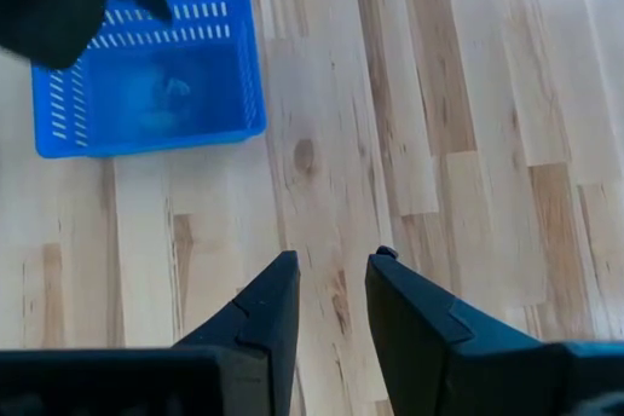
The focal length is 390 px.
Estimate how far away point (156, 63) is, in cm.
32.6
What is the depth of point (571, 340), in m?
0.330
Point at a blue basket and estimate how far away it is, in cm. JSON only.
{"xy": [151, 84], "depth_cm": 32.3}
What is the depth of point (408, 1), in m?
0.355
